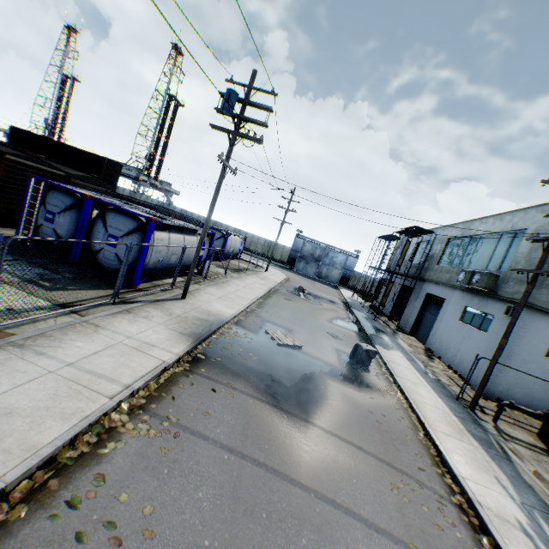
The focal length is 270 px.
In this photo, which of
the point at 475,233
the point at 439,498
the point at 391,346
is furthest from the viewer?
the point at 475,233

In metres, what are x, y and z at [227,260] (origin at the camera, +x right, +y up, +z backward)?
(-5.10, 1.54, -29.94)

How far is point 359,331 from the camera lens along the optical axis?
1931 centimetres

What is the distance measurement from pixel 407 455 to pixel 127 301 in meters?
9.90

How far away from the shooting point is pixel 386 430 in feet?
26.0

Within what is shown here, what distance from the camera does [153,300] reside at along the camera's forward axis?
10.9m

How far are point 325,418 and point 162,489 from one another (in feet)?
15.0

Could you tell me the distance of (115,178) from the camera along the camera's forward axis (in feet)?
102

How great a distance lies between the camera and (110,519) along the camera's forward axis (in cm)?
354

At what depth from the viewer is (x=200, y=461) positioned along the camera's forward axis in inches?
189

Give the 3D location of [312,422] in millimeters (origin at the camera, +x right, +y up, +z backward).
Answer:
(983, -3809, -7066)

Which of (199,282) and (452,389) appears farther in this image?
(199,282)

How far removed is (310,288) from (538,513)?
2666 cm

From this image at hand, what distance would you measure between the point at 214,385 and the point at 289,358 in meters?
3.97

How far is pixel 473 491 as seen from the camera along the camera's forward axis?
20.6 feet

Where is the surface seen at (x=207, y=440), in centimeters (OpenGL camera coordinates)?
(-131, -322, -532)

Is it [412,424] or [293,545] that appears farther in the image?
[412,424]

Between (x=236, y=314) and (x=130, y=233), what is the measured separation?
5645 mm

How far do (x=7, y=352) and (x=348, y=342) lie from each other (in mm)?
14045

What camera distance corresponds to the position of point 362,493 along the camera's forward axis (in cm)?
538

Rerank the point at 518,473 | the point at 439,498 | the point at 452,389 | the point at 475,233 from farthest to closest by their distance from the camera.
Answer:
the point at 475,233
the point at 452,389
the point at 518,473
the point at 439,498

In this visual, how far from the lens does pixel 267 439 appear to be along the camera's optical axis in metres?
5.90

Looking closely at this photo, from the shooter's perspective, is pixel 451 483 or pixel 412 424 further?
pixel 412 424
